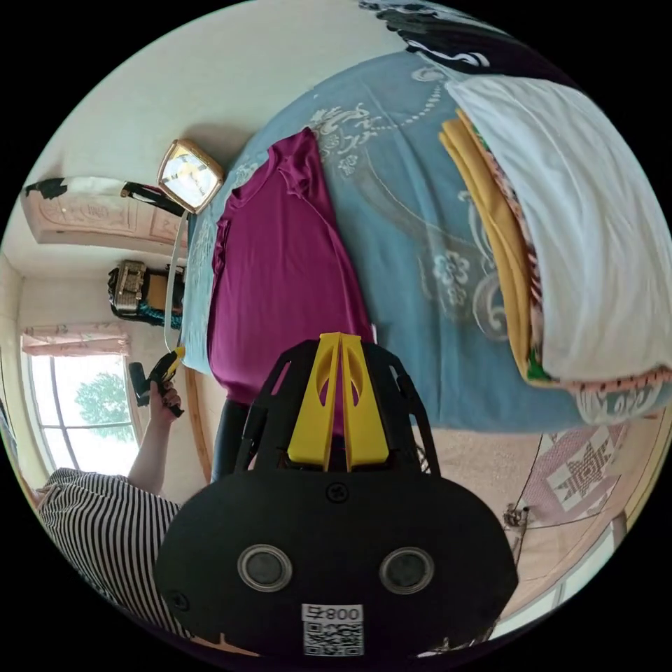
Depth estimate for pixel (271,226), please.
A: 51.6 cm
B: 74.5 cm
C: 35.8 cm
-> A: 51.6 cm
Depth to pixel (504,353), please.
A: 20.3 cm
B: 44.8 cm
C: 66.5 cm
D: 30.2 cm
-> A: 20.3 cm
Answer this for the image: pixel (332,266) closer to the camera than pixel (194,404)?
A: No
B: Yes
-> B: Yes
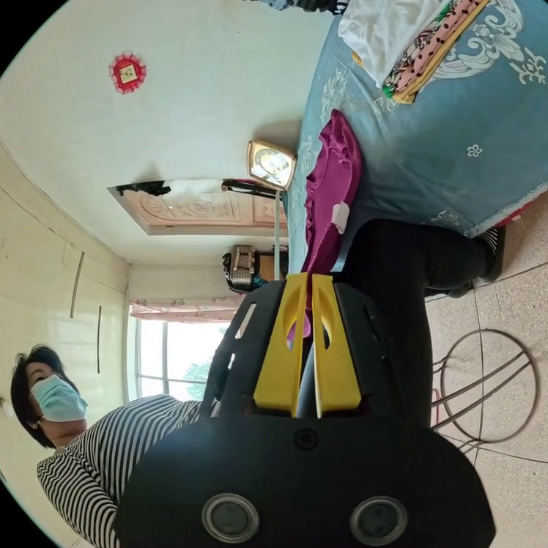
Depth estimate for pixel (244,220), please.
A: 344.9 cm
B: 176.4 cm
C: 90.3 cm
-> A: 344.9 cm
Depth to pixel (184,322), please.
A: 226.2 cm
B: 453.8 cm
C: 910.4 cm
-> B: 453.8 cm
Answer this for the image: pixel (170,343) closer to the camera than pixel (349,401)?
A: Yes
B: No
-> B: No
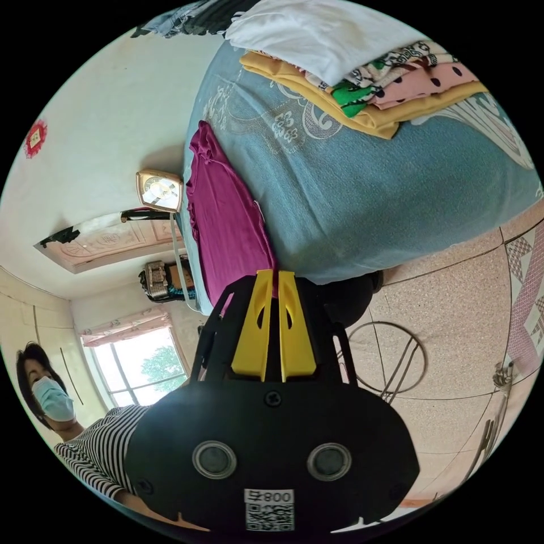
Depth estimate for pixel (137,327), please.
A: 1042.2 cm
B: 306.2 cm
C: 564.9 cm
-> B: 306.2 cm
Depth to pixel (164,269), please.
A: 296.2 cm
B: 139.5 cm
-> A: 296.2 cm
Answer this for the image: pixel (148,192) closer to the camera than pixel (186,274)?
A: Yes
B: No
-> A: Yes
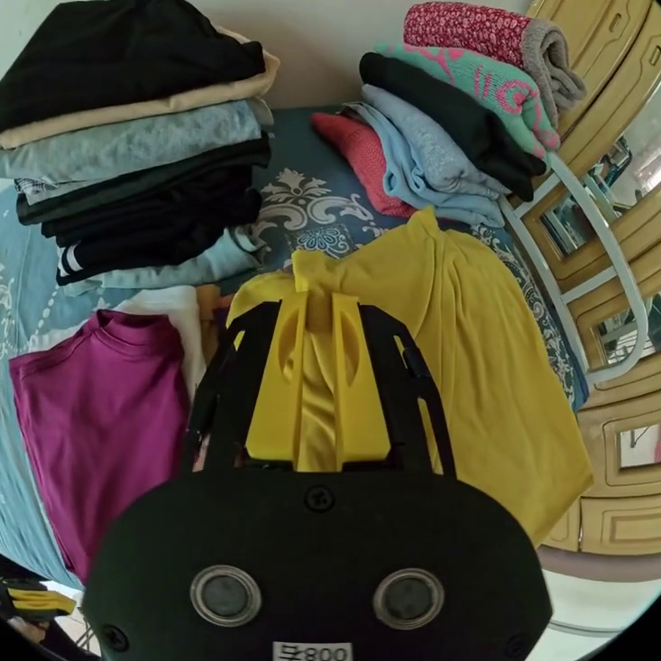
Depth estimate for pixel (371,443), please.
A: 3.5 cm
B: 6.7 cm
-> B: 6.7 cm
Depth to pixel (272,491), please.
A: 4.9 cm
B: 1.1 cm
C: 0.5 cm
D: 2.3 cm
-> A: 4.9 cm
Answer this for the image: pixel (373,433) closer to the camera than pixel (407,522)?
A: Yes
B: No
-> B: No
